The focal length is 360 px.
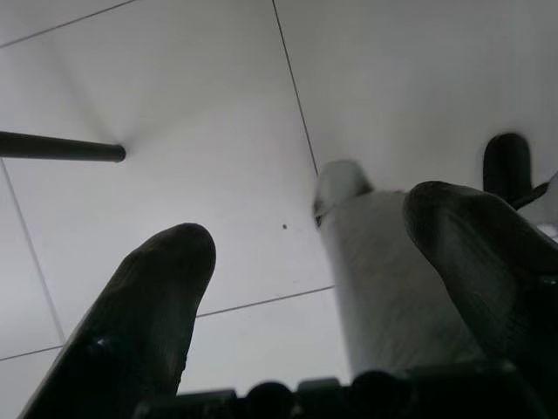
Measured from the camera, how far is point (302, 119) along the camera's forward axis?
0.584 metres

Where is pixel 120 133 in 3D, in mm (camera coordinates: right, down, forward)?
(-278, -129, 612)

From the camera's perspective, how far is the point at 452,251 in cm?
8.0

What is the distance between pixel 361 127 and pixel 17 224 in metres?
0.641

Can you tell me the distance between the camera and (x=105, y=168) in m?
0.621

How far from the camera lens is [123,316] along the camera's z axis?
62 millimetres

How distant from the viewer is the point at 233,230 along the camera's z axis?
613 millimetres

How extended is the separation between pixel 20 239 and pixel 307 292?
53.5 centimetres

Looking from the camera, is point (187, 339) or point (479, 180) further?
point (479, 180)

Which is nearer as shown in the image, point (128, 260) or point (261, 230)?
point (128, 260)

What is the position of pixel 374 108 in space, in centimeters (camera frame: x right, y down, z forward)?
(15.2, -16.4, 58.8)

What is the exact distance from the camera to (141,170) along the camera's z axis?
616 millimetres

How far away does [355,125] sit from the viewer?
586mm

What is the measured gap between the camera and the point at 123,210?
62.4 centimetres

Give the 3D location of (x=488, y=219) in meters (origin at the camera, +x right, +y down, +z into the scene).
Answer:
(0.042, 0.002, 0.072)

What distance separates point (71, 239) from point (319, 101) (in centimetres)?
50.5

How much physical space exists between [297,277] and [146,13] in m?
0.515

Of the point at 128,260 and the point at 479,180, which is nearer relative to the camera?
the point at 128,260

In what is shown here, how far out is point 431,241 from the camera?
0.298ft

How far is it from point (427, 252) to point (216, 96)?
56.6 centimetres

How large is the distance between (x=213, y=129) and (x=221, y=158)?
0.166ft
